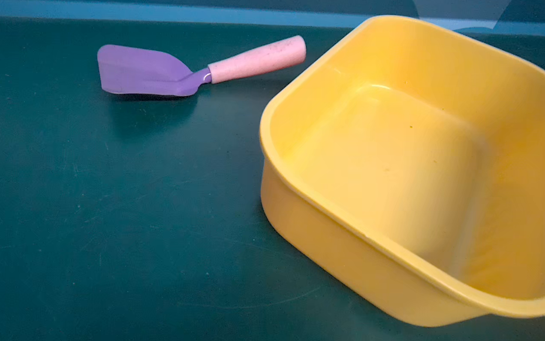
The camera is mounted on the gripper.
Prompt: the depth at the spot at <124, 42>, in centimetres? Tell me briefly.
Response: Looks like 30.5 centimetres.

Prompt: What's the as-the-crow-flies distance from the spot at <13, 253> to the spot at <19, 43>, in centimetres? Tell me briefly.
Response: Around 23.5 centimetres.

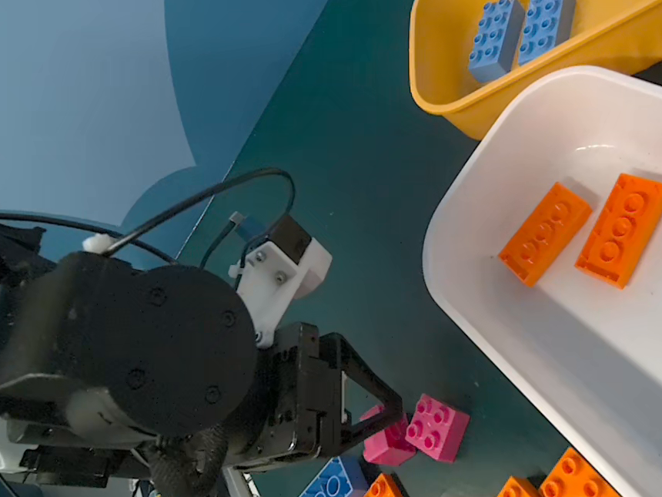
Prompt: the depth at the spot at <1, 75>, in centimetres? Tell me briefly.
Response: Looks like 66.7 centimetres.

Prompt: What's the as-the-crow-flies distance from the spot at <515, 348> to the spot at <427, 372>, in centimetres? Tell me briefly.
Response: Around 9.3 centimetres.

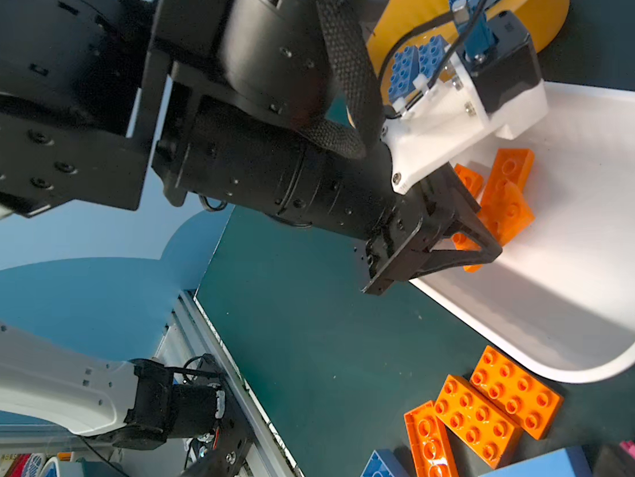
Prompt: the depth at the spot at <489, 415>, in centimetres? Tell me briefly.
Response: Looks like 25.2 centimetres.

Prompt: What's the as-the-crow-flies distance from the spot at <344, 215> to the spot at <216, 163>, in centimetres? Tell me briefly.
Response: Around 7.1 centimetres.

